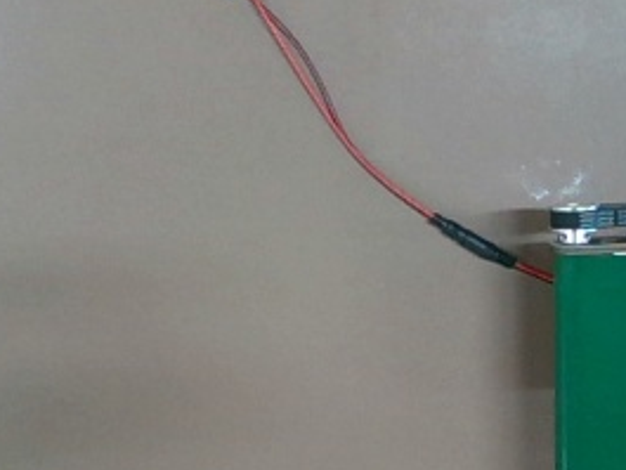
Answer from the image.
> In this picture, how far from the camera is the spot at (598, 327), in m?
It's roughly 0.528 m from the lens.
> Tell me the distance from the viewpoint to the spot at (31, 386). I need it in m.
I'd say 0.609 m.
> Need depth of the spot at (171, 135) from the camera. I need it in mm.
Estimated at 584 mm.
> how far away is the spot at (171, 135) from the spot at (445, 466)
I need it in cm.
Straight line: 28.3 cm.
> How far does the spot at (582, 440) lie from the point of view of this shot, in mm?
Maybe 538 mm.
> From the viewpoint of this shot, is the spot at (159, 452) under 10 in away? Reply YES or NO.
NO.
